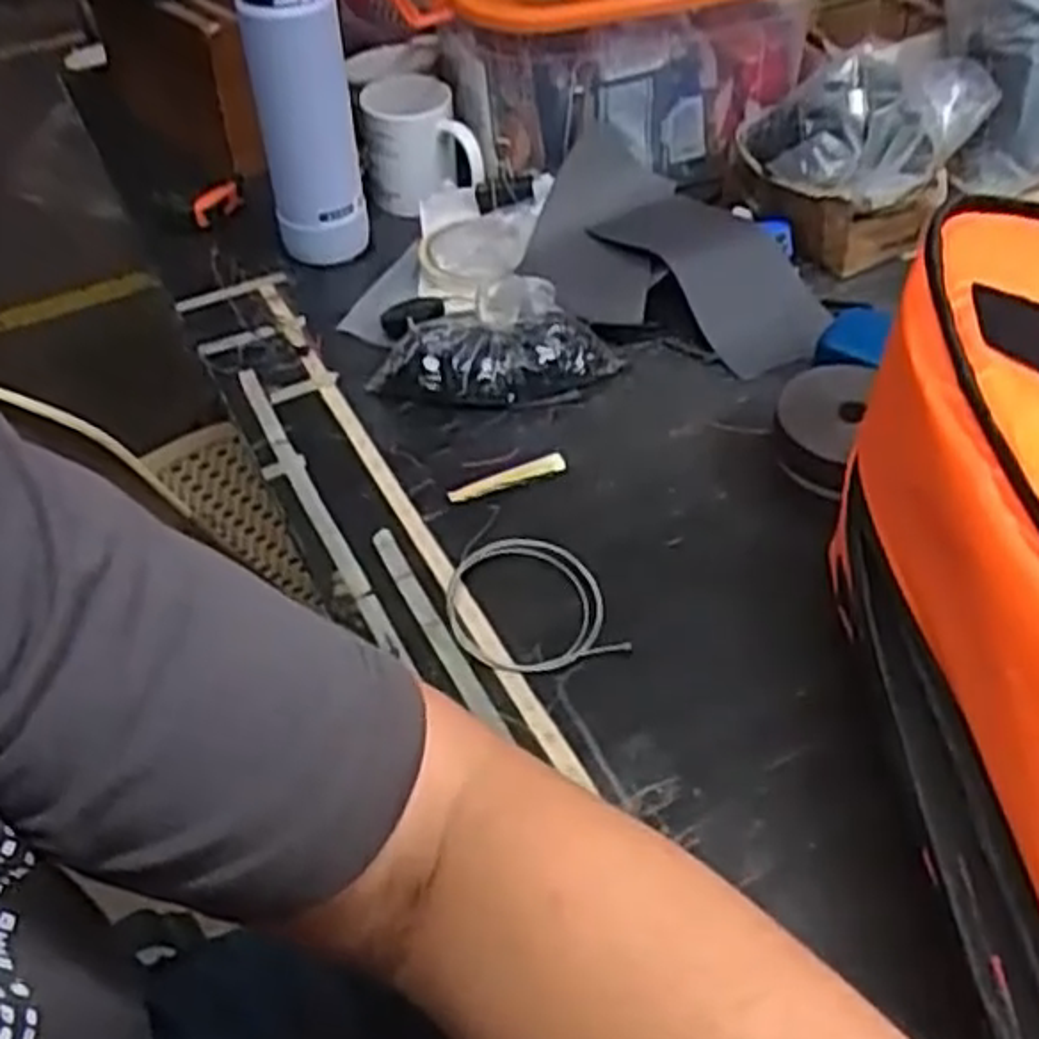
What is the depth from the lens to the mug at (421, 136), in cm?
97.0
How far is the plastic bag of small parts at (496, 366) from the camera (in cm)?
81.0
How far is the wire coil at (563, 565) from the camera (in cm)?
66.4
